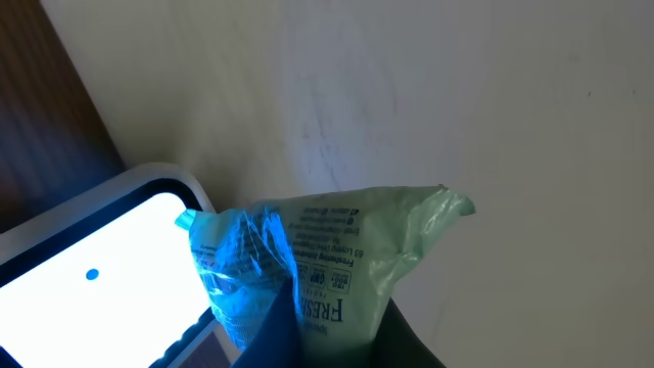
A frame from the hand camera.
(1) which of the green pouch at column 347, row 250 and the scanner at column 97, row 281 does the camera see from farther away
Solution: The scanner, I'd say.
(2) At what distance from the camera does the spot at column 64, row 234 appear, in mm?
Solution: 113 mm, roughly.
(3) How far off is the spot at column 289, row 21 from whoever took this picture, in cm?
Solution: Somewhere near 15.6 cm.
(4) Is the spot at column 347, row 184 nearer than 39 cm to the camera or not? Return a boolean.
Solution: True
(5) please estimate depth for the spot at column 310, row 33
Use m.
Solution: The spot at column 310, row 33 sits about 0.155 m away.
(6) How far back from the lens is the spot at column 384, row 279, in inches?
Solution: 2.6 in, roughly.
